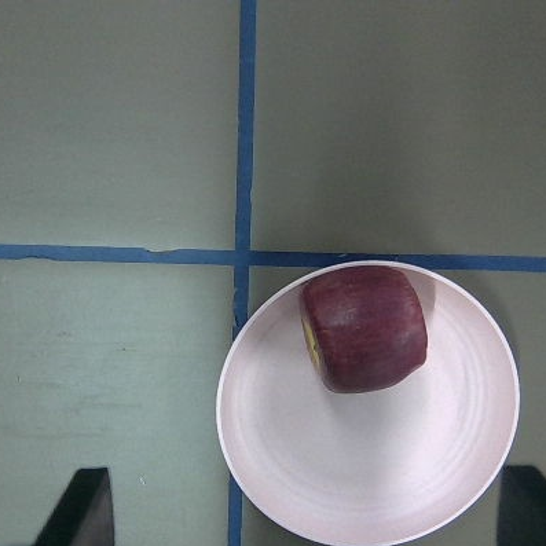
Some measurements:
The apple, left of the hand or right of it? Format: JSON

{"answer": "right"}

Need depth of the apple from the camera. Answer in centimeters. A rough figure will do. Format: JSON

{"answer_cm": 35}

